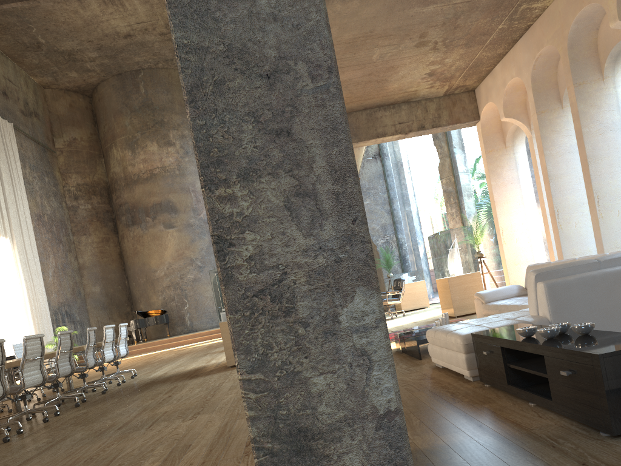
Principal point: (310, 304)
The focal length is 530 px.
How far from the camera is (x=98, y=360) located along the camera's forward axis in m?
9.21

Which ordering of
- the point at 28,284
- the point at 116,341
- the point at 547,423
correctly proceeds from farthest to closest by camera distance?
the point at 28,284 > the point at 116,341 > the point at 547,423

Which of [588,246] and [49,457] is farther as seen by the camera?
[588,246]

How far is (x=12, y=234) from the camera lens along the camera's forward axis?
1688cm

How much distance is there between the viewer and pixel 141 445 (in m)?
3.92

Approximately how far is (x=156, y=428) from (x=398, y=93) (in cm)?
679

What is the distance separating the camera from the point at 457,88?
9045 mm

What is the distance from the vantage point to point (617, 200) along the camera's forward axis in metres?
6.52

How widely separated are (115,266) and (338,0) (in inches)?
791

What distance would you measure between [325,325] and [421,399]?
7.71 feet

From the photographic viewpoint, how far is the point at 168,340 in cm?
2026

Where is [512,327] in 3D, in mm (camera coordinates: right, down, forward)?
(1381, 156, 3639)

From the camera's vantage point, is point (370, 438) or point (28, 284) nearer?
point (370, 438)

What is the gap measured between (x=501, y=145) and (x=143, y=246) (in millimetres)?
16828

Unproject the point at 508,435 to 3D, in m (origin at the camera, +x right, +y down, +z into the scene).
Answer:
(0.95, 0.63, 2.56)

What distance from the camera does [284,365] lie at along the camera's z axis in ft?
4.97

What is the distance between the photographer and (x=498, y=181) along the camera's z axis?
940 centimetres

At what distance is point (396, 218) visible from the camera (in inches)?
1061

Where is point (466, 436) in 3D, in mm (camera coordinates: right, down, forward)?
(785, 660, 2677)

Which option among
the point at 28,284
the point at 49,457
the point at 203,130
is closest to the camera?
the point at 203,130

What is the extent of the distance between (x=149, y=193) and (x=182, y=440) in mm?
20249

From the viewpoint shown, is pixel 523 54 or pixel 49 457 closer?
pixel 49 457

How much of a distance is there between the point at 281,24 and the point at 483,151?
8754mm
